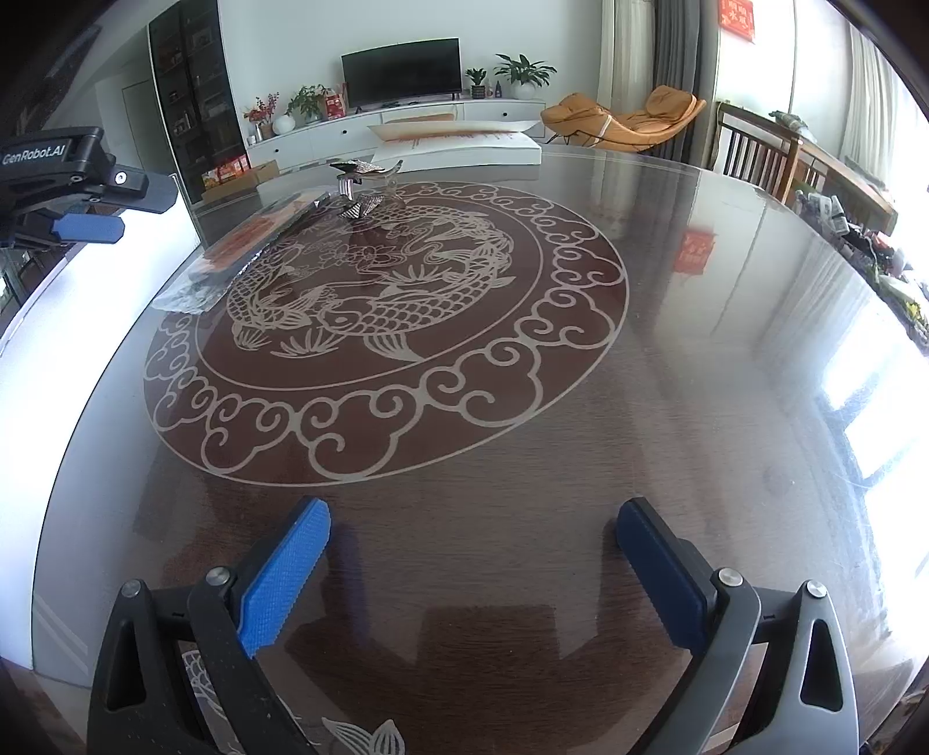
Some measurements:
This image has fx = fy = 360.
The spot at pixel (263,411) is 0 mm above the table.
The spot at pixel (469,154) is 15 mm above the table.
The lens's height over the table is 117 mm.
